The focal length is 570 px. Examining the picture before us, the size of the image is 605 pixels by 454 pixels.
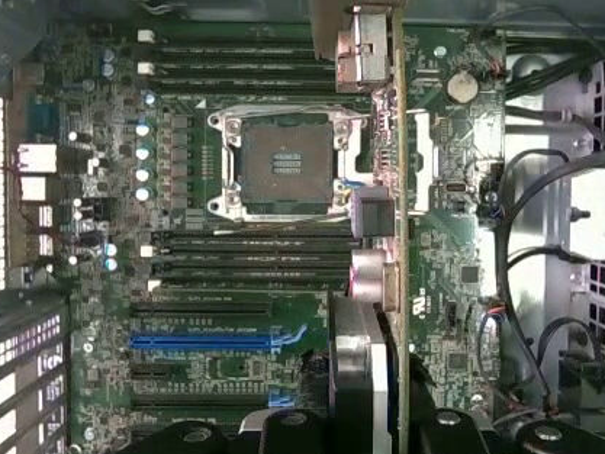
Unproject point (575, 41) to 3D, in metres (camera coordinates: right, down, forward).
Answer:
(0.184, -0.125, 0.368)

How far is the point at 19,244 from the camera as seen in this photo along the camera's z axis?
1.167 ft

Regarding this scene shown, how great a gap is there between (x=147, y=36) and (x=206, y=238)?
0.429 ft

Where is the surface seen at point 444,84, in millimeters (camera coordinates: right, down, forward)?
(93, -93, 365)

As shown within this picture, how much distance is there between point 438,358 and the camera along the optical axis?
0.378m

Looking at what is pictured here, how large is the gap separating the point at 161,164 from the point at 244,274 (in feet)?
0.292

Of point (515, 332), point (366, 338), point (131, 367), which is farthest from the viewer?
point (131, 367)

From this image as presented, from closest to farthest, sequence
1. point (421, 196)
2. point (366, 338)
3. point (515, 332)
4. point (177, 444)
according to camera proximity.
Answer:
1. point (177, 444)
2. point (366, 338)
3. point (421, 196)
4. point (515, 332)

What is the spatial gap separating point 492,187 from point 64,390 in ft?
1.009

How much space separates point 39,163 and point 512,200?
0.297 m

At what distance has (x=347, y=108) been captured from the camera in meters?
0.366

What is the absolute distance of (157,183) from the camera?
0.375 metres

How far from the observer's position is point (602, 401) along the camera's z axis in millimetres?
304

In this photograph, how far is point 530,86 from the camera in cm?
37.2

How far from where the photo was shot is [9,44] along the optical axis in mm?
305

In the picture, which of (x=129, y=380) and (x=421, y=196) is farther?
(x=129, y=380)

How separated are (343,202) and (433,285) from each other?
0.081 m

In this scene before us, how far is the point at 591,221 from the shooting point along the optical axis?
0.290 metres

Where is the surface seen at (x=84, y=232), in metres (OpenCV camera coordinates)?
(-0.139, 0.003, 0.376)

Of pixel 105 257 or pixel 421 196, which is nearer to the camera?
pixel 421 196

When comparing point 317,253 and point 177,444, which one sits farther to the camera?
point 317,253

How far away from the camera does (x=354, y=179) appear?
361 mm

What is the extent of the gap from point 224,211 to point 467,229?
159mm
